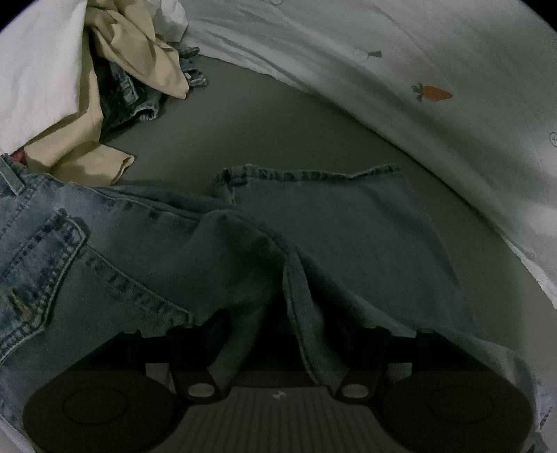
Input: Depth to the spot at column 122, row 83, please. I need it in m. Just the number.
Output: 0.217
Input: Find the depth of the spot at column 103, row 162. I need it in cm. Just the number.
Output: 22.0
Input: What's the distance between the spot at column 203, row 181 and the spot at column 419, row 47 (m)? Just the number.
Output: 0.362
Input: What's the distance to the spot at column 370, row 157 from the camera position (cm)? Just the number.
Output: 36.2
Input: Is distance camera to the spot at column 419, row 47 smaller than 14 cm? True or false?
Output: false
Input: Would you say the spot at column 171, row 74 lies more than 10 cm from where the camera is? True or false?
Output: true
